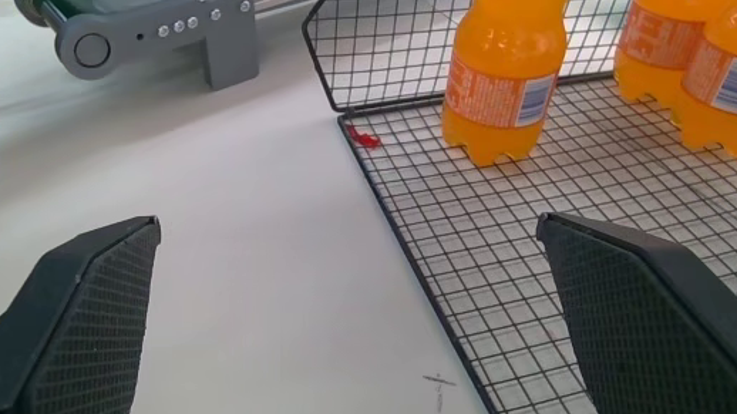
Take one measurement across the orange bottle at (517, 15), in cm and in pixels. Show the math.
Real size ≈ 5.1 cm
Opposite edges: (469, 3), (566, 28)
Size in pixels = √((566 − 469)² + (28 − 3)²) = 100 px
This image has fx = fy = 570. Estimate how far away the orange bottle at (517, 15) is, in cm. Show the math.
Depth = focal length × real size / size in pixels = 570 × 5.1 / 100 = 29.1 cm
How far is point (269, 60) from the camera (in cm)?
45.2
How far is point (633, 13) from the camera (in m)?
0.367
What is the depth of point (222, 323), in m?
0.262
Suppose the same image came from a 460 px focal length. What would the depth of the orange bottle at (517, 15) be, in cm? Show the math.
Depth = focal length × real size / size in pixels = 460 × 5.1 / 100 = 23.5 cm
